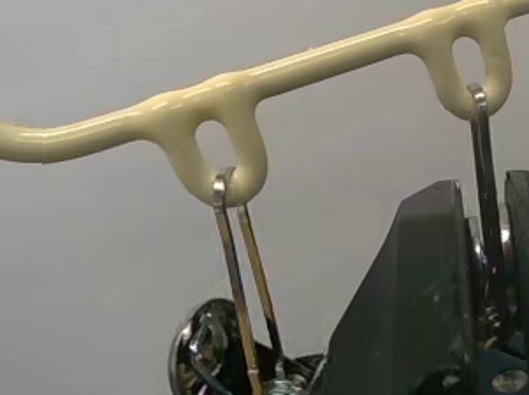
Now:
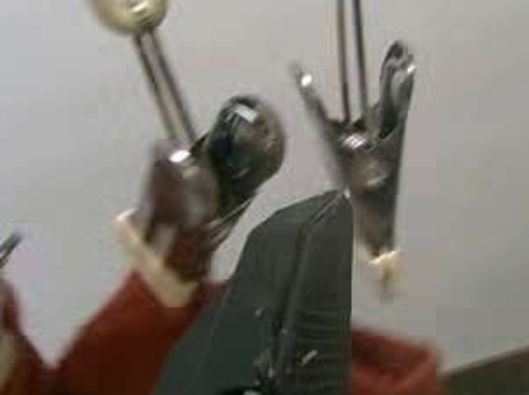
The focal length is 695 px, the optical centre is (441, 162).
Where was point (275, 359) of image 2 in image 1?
on the gripper
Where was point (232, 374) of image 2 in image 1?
on the gripper
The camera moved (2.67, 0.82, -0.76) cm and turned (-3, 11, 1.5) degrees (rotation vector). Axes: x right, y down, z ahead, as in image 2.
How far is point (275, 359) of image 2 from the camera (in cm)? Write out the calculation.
Match in image 1: it moves with the camera, so can't triangulate
Estimated depth ≈ 6.8 cm
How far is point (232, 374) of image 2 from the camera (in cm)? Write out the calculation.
Match in image 1: it moves with the camera, so can't triangulate
Estimated depth ≈ 6.7 cm
